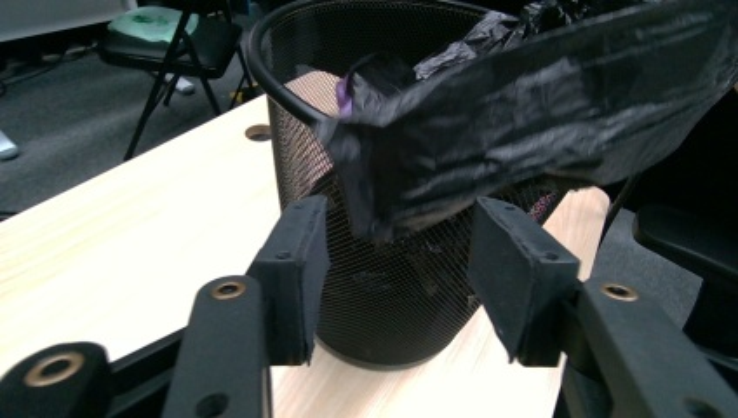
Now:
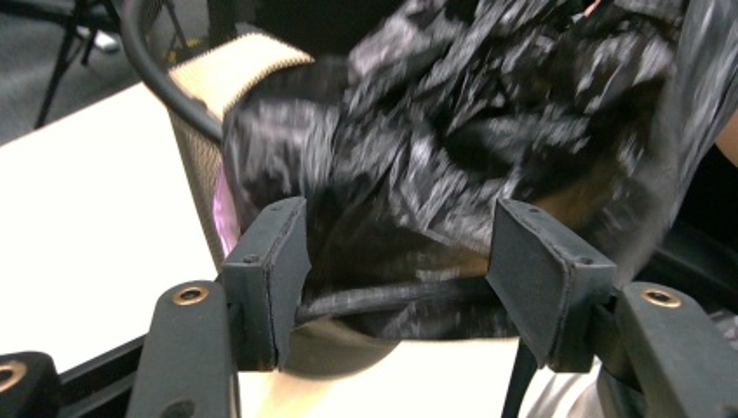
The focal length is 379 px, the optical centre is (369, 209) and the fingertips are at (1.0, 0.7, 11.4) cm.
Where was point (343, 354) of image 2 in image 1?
[397, 347]
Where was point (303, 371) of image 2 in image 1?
[360, 359]
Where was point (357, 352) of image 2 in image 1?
[412, 343]
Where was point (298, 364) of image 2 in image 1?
[355, 351]
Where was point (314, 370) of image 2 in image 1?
[370, 358]
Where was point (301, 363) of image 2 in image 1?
[357, 349]
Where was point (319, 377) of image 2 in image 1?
[375, 366]
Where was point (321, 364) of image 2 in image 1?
[376, 352]
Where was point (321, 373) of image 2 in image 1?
[376, 362]
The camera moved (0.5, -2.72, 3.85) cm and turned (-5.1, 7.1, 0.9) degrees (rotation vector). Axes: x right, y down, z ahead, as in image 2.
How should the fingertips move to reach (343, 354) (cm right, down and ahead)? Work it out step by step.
Same point in image 1: (397, 347)
Lens distortion: small
Corrected for the turn = (397, 347) rotated by (5.1, -7.1, -0.9) degrees = (352, 310)
Parallax in y = 310 − 354 = -44 px
Pixels from centre = 310 − 209 = 101 px
Depth = (focal length × move down − pixels from centre × move ahead) / parallax = (379 × (-2.72) − 101 × 3.85) / (-44) = (-1030.88 − 388.85) / (-44) = -1419.73 / (-44) = 32.3 cm
Right of the camera = (x − centre x) × depth / focal length = (343 − 369) × 32.3 / 379 = -2.2 cm
Down from the camera = (y − centre y) × depth / focal length = (354 − 209) × 32.3 / 379 = 12.4 cm
Offset = (right, down, depth) − fingertips = (-2.2, 12.4, 32.3) − (1.0, 0.7, 11.4) = (-3.2, 11.7, 20.9) cm
Would the fingertips close on that exact spot? no
